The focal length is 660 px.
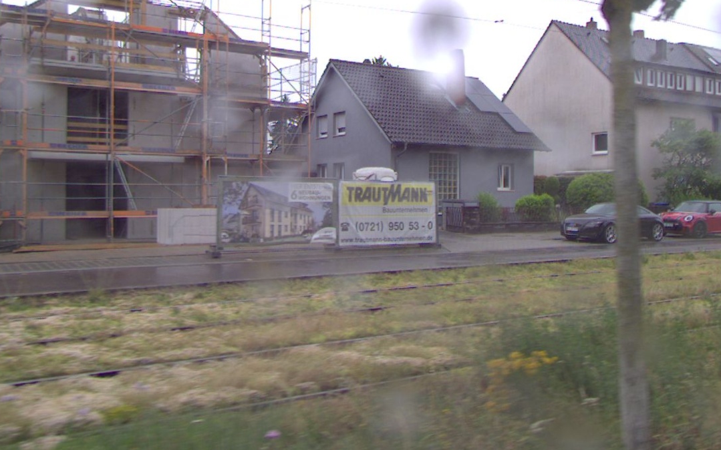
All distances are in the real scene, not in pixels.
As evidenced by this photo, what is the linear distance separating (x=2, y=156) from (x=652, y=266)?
19.4m

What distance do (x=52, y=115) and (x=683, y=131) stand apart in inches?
1239

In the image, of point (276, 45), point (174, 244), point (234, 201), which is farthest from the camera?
point (276, 45)

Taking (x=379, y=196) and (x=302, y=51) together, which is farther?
(x=302, y=51)

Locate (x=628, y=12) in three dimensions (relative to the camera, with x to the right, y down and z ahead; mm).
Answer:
(1240, -952, 3073)

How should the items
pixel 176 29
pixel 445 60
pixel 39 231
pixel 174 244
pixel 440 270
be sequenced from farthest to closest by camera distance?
1. pixel 445 60
2. pixel 176 29
3. pixel 39 231
4. pixel 174 244
5. pixel 440 270

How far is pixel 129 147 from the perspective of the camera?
827 inches

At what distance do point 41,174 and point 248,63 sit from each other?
8850 millimetres

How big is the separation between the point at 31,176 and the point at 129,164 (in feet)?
10.9

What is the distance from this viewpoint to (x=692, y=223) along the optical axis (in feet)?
85.4

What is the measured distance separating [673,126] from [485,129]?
1189 centimetres

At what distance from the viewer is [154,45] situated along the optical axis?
23647 millimetres

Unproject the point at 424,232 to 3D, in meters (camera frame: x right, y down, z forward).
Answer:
(1.89, 0.21, 19.90)

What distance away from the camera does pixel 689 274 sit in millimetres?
12406

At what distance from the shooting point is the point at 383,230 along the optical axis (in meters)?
19.1

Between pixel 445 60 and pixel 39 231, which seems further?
pixel 445 60

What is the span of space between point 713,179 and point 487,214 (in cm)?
1497

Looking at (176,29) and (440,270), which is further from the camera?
(176,29)

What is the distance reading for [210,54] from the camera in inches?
982

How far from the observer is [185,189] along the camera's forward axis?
2461cm

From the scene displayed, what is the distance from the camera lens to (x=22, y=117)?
61.4 ft

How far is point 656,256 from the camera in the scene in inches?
630

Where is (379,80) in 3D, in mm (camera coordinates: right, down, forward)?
(886, -6919, 32399)
